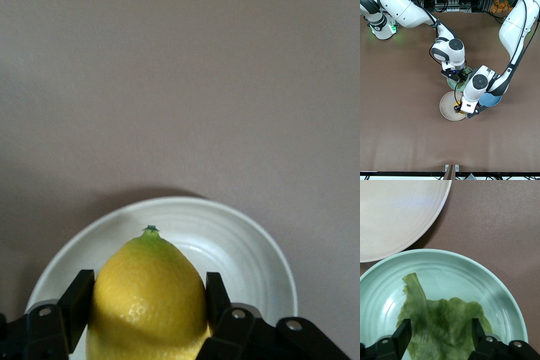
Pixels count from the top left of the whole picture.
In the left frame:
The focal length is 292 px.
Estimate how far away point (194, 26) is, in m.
0.203
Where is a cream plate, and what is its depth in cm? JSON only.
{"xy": [248, 248], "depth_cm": 21.5}
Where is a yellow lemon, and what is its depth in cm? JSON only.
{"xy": [147, 300], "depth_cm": 12.4}
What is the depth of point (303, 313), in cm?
24.9
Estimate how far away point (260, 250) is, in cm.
21.4
